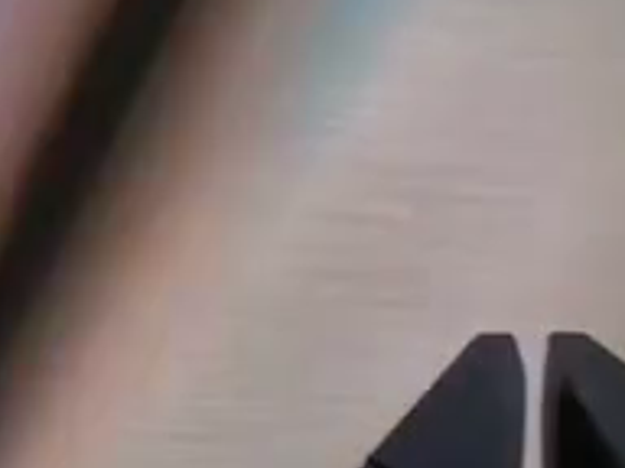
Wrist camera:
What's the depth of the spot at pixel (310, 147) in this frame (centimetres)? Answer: 20.6 cm
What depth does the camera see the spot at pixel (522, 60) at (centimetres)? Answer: 19.2 cm
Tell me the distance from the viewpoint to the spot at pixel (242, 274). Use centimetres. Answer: 21.3 cm
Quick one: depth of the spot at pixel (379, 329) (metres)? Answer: 0.208 m
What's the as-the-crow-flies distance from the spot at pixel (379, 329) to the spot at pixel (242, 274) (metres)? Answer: 0.029 m
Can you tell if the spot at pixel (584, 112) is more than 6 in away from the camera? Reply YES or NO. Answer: YES
